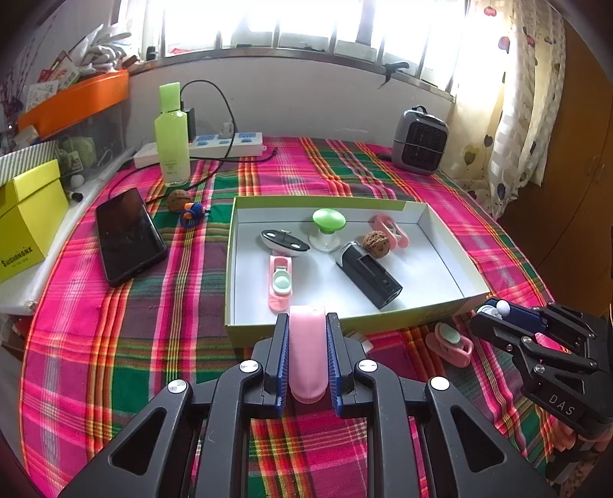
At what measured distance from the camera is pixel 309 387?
9.4 centimetres

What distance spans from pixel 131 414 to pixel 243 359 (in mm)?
101

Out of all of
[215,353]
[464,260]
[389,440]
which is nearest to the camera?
[389,440]

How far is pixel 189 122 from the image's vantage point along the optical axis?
0.332 metres

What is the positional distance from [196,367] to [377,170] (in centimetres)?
42.9

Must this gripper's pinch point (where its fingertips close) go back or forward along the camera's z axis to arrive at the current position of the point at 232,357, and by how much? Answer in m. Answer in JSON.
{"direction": "forward", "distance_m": 0.025}

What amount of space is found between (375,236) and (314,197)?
76mm

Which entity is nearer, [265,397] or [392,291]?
[265,397]

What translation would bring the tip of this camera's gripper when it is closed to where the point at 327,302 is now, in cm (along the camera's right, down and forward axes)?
(1.8, 0.1, 6.8)

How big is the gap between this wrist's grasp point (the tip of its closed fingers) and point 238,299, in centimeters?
7.9

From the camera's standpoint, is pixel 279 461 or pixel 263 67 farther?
pixel 263 67

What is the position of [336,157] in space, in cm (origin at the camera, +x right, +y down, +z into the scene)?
(6.0, -20.3, 43.2)

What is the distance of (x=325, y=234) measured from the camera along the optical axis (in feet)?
0.765

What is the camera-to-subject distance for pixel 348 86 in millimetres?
483

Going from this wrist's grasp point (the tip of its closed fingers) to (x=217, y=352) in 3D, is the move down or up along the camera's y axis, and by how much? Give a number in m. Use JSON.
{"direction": "down", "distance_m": 0.033}

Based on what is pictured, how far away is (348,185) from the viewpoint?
0.339 meters

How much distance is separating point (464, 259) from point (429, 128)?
310 millimetres

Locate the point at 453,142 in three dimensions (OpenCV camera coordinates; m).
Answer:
(0.482, -0.388, 0.593)

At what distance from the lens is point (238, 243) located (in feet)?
0.758

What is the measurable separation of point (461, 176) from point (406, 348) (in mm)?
722

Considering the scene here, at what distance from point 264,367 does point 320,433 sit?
3.64 inches

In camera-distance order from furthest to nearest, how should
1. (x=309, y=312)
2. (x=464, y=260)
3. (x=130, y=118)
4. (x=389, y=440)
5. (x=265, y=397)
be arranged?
(x=130, y=118) > (x=464, y=260) > (x=309, y=312) > (x=265, y=397) > (x=389, y=440)

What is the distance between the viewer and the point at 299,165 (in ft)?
1.240

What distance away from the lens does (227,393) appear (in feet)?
0.207

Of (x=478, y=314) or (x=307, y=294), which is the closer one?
(x=478, y=314)

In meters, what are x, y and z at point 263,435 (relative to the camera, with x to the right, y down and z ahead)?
(-0.028, 0.113, 0.121)

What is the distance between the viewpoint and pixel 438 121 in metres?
0.367
